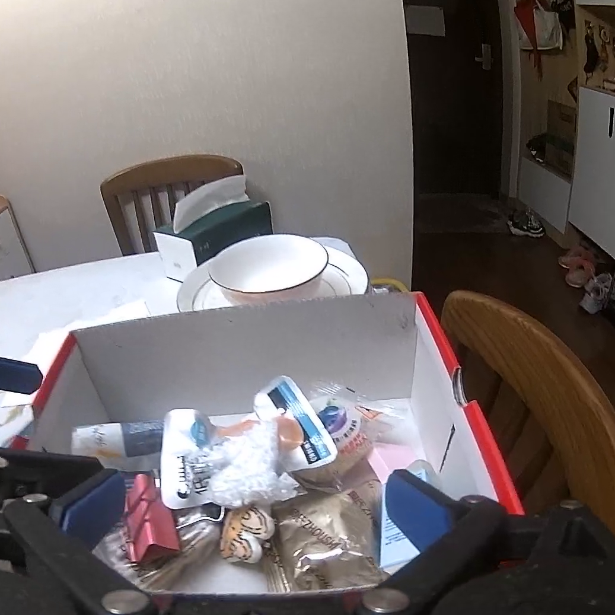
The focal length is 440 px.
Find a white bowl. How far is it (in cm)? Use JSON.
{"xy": [271, 267], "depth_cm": 44.9}
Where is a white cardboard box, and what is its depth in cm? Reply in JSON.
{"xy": [386, 347], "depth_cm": 33.8}
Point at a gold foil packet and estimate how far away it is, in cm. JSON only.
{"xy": [327, 537], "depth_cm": 24.4}
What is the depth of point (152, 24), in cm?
91.2
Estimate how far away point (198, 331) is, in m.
0.336
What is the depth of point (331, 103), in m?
1.062
